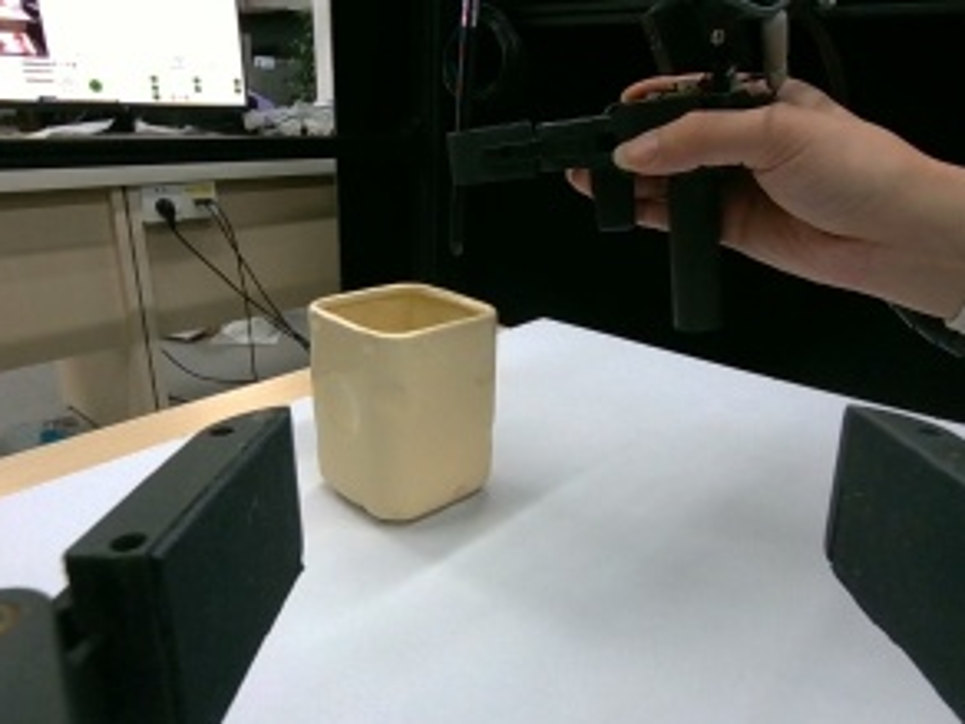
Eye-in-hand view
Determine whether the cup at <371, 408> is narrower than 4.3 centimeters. no
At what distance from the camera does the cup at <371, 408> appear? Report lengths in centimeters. roughly 35.4 centimeters
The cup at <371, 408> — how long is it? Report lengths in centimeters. roughly 13.7 centimeters
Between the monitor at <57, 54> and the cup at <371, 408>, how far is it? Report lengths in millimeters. roughly 1783 millimeters
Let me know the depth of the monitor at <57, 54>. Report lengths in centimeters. roughly 162.8 centimeters
